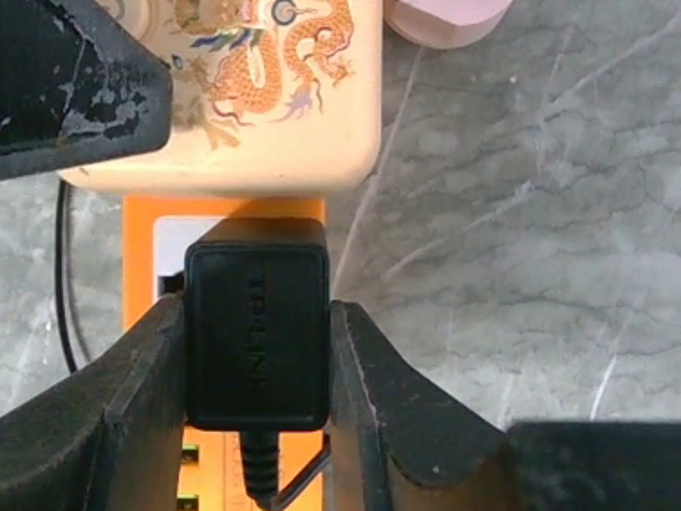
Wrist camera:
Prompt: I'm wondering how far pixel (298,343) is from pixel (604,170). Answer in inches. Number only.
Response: 4.2

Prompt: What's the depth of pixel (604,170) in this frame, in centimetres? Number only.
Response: 20.6

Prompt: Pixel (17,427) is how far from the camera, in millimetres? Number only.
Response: 85

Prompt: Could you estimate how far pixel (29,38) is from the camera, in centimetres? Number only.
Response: 9.8

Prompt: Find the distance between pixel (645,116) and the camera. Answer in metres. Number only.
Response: 0.203

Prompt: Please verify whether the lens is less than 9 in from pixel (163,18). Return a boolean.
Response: true

